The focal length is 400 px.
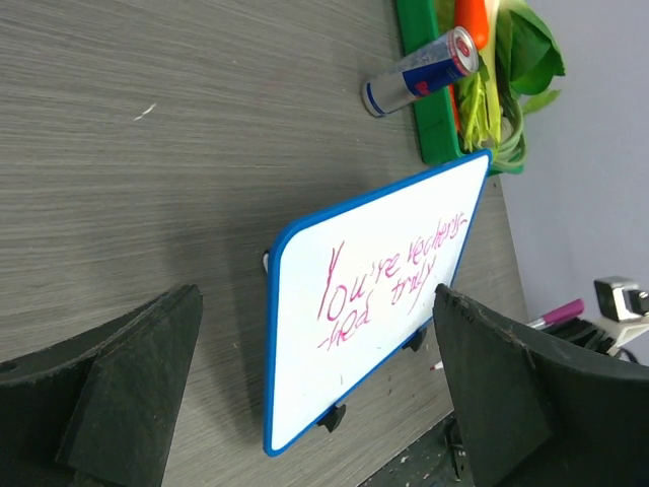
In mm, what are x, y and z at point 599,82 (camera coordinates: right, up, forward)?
(472, 280, 677)

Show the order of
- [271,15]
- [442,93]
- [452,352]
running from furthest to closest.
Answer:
[442,93] → [271,15] → [452,352]

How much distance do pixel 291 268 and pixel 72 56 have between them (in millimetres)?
228

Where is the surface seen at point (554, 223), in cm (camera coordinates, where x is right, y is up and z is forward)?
(43.1, 4.2, 74.5)

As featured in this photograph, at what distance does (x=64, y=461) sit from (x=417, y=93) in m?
0.481

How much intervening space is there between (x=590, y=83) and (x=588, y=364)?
79.7 centimetres

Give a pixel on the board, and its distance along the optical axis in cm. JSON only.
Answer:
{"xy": [305, 346], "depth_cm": 28.1}

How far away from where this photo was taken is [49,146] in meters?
0.265

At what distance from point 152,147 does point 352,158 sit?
238 millimetres

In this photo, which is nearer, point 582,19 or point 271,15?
point 271,15

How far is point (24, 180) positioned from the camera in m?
0.253

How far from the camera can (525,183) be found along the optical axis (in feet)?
2.539

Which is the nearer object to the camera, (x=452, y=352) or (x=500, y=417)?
(x=500, y=417)

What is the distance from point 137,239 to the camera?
0.967 feet

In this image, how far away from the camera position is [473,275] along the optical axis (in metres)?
0.637

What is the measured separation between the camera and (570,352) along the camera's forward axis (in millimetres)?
85

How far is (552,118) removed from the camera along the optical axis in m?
0.733

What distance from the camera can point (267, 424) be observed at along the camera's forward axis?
0.285 metres
